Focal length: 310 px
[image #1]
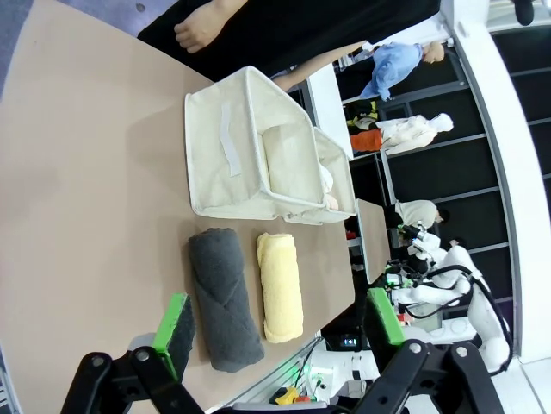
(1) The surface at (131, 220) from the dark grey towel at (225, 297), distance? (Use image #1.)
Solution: 16.5 cm
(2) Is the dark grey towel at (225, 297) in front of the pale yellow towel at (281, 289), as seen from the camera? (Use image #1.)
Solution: yes
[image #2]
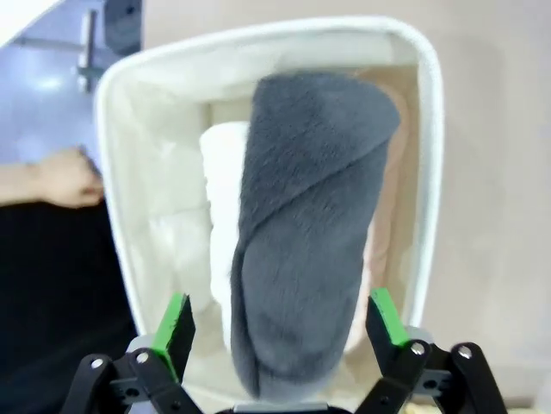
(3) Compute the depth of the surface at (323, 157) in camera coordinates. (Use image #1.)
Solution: 97.5 cm
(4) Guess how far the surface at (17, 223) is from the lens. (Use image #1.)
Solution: 23.6 cm
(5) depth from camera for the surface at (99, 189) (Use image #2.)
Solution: 41.0 cm
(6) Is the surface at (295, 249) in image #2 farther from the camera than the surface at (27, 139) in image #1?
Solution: no
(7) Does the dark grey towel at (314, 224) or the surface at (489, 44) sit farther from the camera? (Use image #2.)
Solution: the surface at (489, 44)
